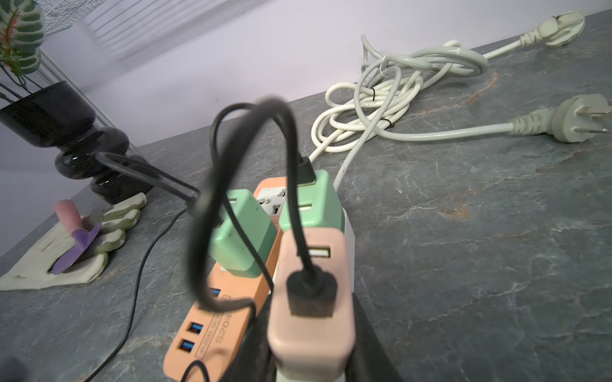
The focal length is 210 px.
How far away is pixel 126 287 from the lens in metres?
0.237

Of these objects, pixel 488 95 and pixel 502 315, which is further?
pixel 488 95

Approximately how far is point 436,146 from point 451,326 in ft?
0.515

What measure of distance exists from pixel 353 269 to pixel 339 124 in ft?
0.576

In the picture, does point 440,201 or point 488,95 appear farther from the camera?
point 488,95

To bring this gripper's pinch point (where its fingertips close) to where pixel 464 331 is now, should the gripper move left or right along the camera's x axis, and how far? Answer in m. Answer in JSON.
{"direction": "right", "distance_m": 0.086}

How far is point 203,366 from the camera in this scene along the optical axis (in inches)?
4.65

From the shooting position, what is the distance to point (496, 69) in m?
0.278

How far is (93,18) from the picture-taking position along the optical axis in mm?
467

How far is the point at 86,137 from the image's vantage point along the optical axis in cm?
33.3

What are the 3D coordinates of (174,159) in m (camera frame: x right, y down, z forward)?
(-0.287, -0.052, 0.463)

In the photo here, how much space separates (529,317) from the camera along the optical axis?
0.113 metres

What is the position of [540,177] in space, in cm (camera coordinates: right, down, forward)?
(17.5, -0.6, 16.1)

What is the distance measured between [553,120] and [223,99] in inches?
22.12

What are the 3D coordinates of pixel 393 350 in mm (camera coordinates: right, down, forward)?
(49, 88, 123)

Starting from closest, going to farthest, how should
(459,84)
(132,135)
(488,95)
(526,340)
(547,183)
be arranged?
1. (526,340)
2. (547,183)
3. (488,95)
4. (459,84)
5. (132,135)

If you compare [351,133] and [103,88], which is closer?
[351,133]

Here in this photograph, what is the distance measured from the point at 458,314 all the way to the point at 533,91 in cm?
24.3

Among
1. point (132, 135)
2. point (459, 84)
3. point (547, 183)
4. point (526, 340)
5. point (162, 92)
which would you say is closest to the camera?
point (526, 340)

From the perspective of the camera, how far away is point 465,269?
0.451 ft

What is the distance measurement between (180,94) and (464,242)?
2.099 ft

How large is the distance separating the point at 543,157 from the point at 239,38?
1.633 ft

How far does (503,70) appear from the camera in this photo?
27.1cm

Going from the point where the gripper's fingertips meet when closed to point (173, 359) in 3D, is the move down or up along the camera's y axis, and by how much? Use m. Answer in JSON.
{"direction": "down", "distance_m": 0.046}

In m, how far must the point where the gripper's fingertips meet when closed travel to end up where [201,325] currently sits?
0.087

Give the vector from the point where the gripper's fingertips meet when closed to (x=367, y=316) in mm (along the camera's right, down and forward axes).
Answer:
(38, 29, 43)

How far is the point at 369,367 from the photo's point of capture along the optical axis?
0.191 ft
